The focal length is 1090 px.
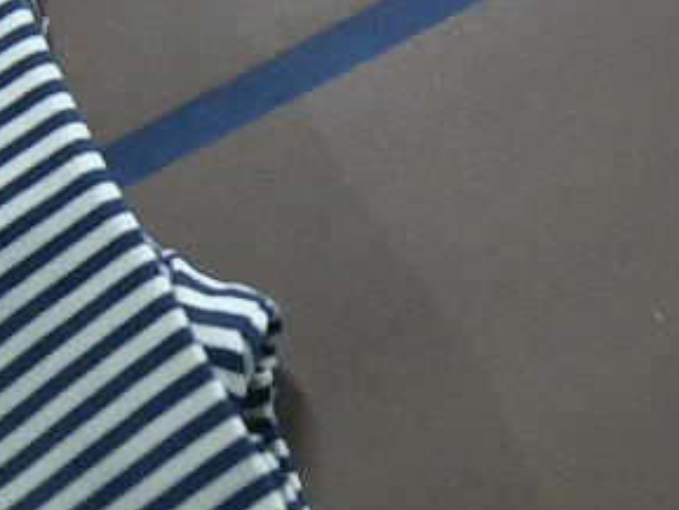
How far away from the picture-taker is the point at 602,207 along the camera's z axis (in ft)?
0.624

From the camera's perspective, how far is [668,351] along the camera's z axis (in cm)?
18.0

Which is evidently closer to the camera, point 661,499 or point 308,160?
point 661,499

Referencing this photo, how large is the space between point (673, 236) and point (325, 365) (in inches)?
2.54

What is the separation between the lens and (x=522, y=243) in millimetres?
191

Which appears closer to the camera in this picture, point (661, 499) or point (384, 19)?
point (661, 499)

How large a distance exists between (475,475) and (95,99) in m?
0.103

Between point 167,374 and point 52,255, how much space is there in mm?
27

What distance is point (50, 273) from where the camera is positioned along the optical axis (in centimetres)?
17.2

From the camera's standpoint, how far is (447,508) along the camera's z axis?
17.8 centimetres

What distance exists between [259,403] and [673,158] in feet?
0.276

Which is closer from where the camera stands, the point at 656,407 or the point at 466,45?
the point at 656,407

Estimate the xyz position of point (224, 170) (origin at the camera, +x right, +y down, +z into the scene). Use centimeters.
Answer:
(-2.1, -1.6, 20.5)

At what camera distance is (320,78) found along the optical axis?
20.8 cm

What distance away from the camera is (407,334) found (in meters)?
0.189

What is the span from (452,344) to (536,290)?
0.057 feet

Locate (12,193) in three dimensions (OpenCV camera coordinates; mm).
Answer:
(-52, -10, 178)

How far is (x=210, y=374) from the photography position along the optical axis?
0.166 meters

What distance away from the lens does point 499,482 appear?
17.8 cm

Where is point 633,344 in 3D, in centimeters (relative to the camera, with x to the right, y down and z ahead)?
(5.0, 1.5, 18.2)

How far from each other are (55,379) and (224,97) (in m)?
0.068
